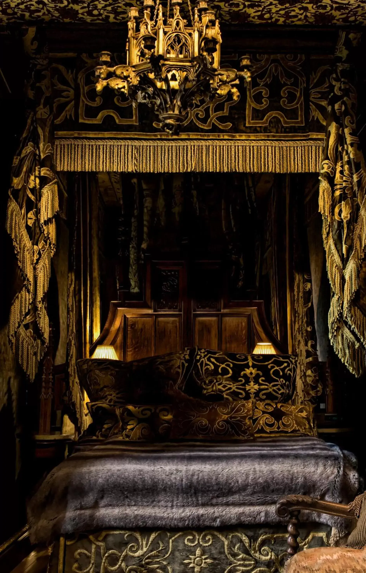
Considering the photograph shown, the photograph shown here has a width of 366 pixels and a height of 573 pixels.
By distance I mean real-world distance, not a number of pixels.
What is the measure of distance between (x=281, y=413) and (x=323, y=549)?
1719mm

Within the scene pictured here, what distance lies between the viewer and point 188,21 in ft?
12.2

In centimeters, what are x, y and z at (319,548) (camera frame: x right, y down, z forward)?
(60, 116, 251)

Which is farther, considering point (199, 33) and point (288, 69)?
point (288, 69)

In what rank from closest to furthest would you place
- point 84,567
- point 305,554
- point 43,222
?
point 305,554 < point 84,567 < point 43,222

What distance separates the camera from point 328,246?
144 inches

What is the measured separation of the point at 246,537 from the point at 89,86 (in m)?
2.93

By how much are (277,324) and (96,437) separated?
278 cm

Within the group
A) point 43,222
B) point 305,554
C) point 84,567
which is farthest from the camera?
point 43,222

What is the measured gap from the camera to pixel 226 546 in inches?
120

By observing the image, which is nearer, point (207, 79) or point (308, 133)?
point (207, 79)

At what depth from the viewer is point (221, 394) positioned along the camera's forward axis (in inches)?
177

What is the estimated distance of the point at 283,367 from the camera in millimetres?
4625

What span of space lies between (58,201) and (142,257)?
244 centimetres

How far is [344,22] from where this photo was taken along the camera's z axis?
369cm

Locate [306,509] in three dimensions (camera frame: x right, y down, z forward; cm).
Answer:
(58, 104, 266)

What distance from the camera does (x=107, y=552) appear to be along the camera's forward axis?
3.01 meters

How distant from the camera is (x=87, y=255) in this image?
5.97 m

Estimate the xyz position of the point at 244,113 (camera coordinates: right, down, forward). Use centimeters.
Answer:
(41, -115, 378)

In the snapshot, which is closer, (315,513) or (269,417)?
(315,513)

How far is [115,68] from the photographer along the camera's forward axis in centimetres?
284

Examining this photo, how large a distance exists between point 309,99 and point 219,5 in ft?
2.75

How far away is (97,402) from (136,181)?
278cm
